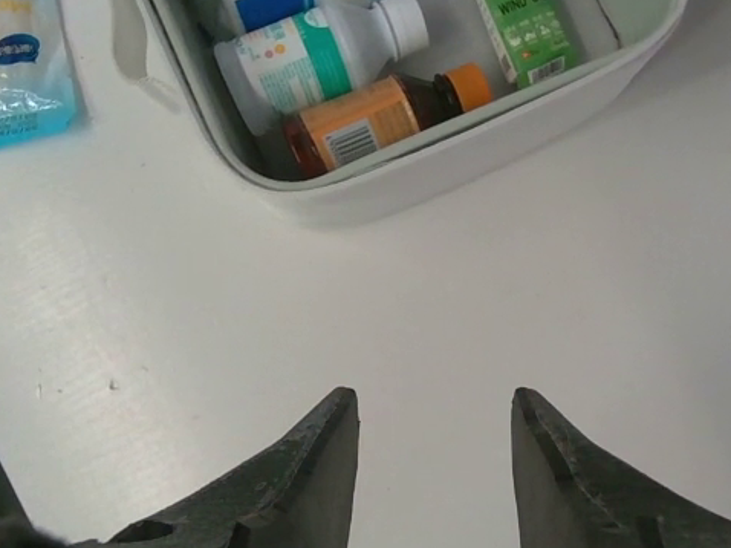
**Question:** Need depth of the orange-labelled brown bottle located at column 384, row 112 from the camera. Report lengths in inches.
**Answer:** Roughly 12.0 in

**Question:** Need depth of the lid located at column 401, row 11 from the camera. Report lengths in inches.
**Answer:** Roughly 12.5 in

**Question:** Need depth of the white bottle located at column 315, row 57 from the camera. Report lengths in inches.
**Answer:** Roughly 12.0 in

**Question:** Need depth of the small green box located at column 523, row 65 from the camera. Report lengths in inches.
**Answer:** Roughly 13.1 in

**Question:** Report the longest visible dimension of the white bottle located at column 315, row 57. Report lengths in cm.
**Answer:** Roughly 9.9 cm

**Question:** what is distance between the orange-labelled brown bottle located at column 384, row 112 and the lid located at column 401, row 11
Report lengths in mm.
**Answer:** Roughly 56 mm

